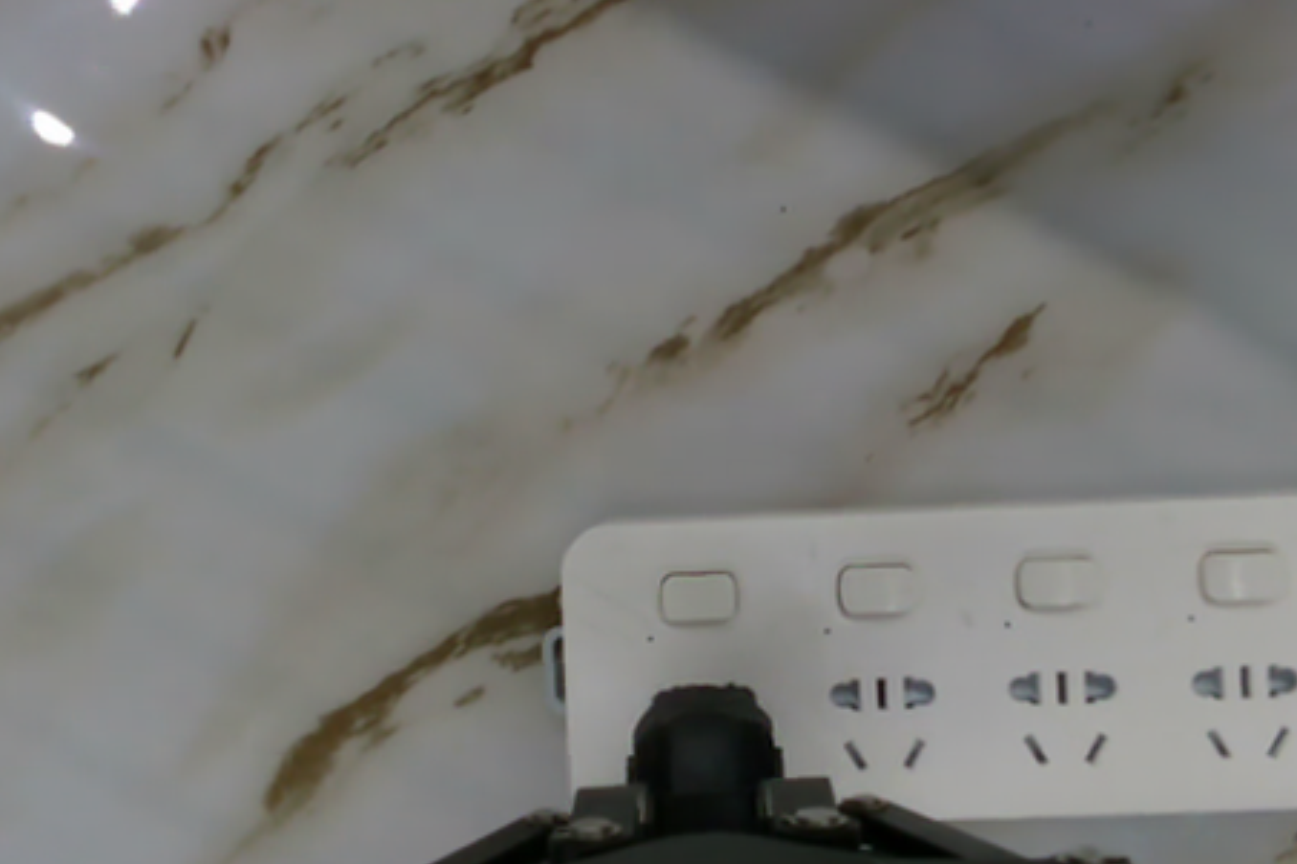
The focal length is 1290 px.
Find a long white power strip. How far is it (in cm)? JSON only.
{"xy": [1097, 658], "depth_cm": 25.4}
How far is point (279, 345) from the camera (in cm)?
33.2
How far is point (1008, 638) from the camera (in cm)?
25.5
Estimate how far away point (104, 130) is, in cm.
33.4
